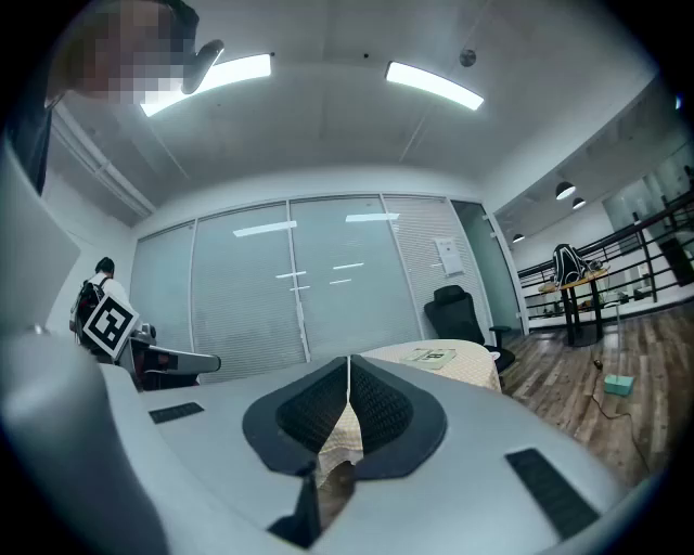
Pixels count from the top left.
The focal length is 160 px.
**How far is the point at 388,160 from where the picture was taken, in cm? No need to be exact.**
204 centimetres

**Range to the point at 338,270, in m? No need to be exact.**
1.53 metres

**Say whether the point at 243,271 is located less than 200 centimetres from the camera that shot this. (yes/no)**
Yes

